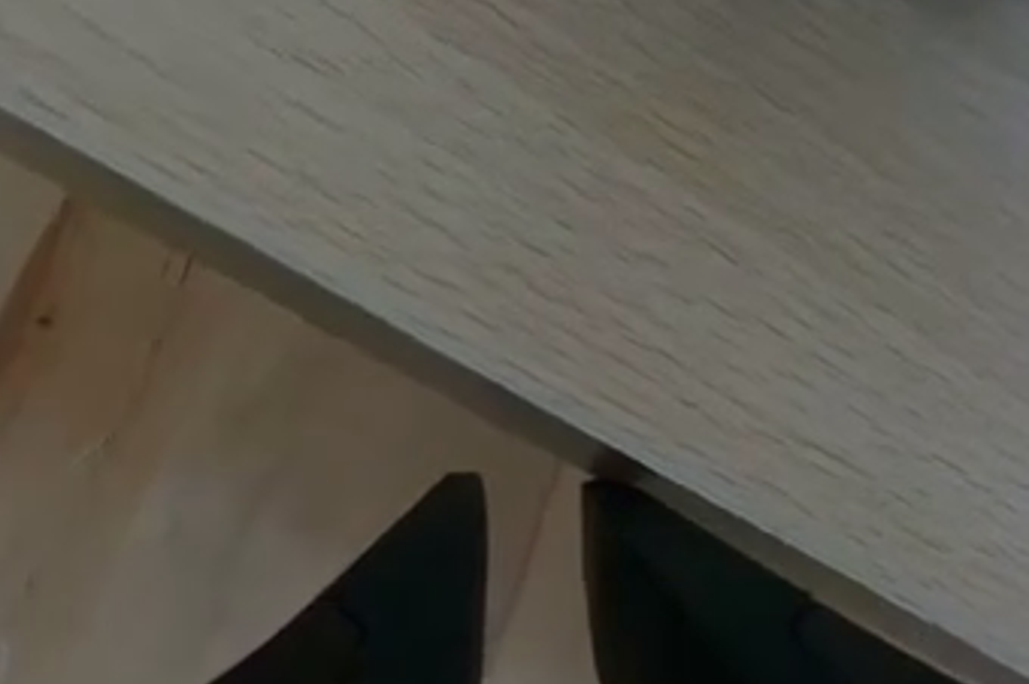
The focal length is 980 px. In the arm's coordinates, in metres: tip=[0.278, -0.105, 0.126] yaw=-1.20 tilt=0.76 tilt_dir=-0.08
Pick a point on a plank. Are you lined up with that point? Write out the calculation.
Plank: at (882, 243)
Where the gripper would land, going straight down: (275, 612)
Offset right in the image: about 0.039 m
Offset up in the image: about 0.035 m
Image right, in the arm's axes = (cos(yaw), sin(yaw)) = (cos(-1.20), sin(-1.20)) = (0.362, -0.932)
Image up, in the arm's axes = (-sin(yaw), cos(yaw)) = (0.932, 0.362)
Move = offset right * image right + offset up * image up = 0.039 * (0.362, -0.932) + 0.035 * (0.932, 0.362) = (0.047, -0.024) m
Target = tip + move = (0.278, -0.105) + (0.047, -0.024) = (0.325, -0.129) m
Distance to move = sqrt(0.047^2 + (-0.024)^2) = 0.053 m
Lined up (within 0.02 m)? 0.053 >= 0.02, so no
